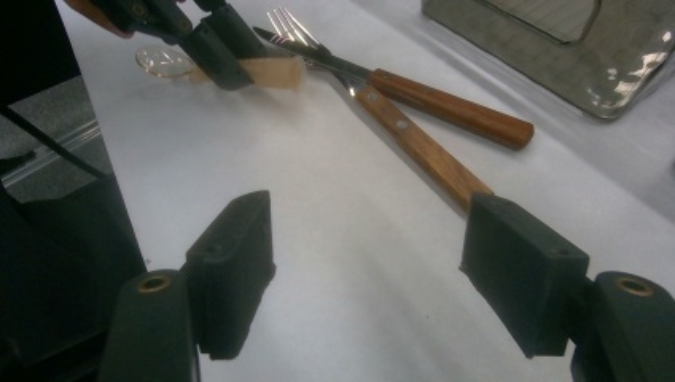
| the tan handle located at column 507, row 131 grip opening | 15 mm |
